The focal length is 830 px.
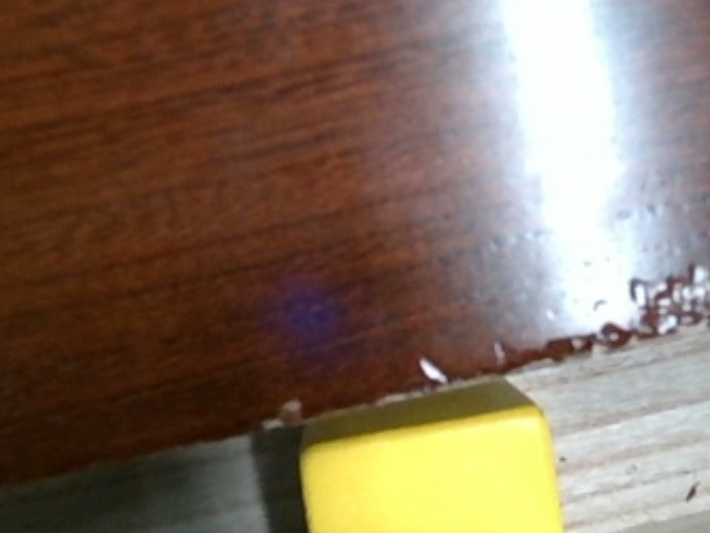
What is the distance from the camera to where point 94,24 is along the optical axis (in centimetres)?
11.9

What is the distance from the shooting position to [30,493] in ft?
0.699

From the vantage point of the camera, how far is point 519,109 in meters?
0.120

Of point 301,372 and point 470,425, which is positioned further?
point 470,425

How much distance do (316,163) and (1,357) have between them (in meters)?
0.050

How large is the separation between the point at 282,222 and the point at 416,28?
0.034 metres

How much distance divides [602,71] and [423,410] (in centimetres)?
7.9

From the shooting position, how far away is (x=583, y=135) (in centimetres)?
12.0

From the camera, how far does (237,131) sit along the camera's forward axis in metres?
0.120

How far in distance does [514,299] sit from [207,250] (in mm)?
44

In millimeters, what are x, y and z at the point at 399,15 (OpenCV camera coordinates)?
(7, -36, 120)

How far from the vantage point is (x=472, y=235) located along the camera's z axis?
12.0cm

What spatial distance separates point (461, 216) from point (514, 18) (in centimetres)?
3.0

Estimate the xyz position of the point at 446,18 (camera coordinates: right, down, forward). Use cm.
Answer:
(1.3, -3.6, 12.0)

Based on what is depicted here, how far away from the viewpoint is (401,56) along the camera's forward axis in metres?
0.120

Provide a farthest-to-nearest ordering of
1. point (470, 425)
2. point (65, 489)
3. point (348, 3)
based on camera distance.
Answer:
point (65, 489)
point (470, 425)
point (348, 3)

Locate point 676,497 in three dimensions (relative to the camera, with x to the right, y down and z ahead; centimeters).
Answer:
(8.6, 6.2, 20.9)

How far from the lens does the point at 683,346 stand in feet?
0.685

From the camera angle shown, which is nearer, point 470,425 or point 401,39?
point 401,39

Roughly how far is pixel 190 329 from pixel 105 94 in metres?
0.034

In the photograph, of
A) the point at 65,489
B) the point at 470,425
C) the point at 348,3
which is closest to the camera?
the point at 348,3

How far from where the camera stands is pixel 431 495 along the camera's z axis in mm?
160

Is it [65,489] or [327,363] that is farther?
[65,489]
